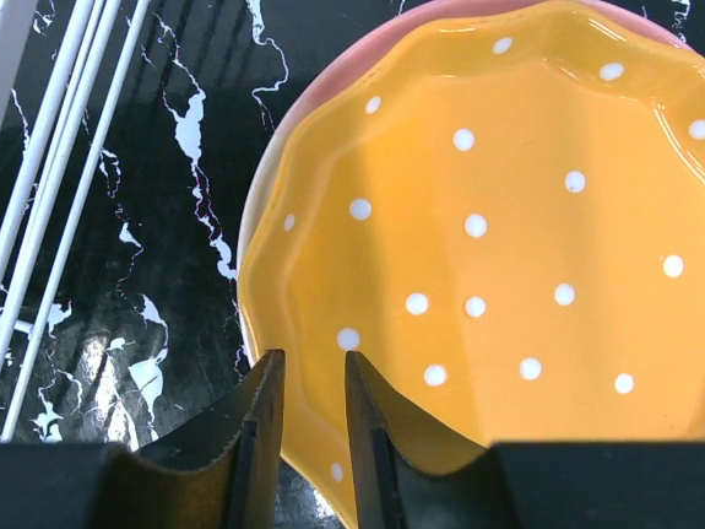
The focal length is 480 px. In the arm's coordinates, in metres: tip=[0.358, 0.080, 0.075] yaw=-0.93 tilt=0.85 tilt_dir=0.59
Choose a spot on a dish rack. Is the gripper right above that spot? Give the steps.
Dish rack: at (10, 17)
Where the gripper would land: (311, 356)
Gap right in the image ≈ -0.060 m
Gap up in the image ≈ 0.076 m
Image right, in the arm's axes = (cos(yaw), sin(yaw)) = (cos(-0.93), sin(-0.93)) = (0.598, -0.802)
Image up, in the arm's axes = (-sin(yaw), cos(yaw)) = (0.802, 0.598)
Move = gap right × image right + gap up × image up = -0.060 × (0.598, -0.802) + 0.076 × (0.802, 0.598) = (0.025, 0.094) m
New position = tip + move = (0.358, 0.080) + (0.025, 0.094) = (0.383, 0.174) m
Length of the move = √(0.025² + 0.094²) = 0.097 m
Lined up (within 0.02 m)? 0.097 ≥ 0.02, so no
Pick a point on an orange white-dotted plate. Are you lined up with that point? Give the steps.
Orange white-dotted plate: at (483, 221)
Where the gripper would land: (311, 356)
Gap right in the image ≈ 0.062 m
Gap up in the image ≈ 0.046 m
Image right, in the arm's axes = (cos(yaw), sin(yaw)) = (cos(-0.93), sin(-0.93)) = (0.598, -0.802)
Image up, in the arm's axes = (-sin(yaw), cos(yaw)) = (0.802, 0.598)
Move = gap right × image right + gap up × image up = 0.062 × (0.598, -0.802) + 0.046 × (0.802, 0.598) = (0.074, -0.022) m
New position = tip + move = (0.358, 0.080) + (0.074, -0.022) = (0.432, 0.058) m
Length of the move = √(0.074² + (-0.022)²) = 0.077 m
Lined up (within 0.02 m)? 0.077 ≥ 0.02, so no
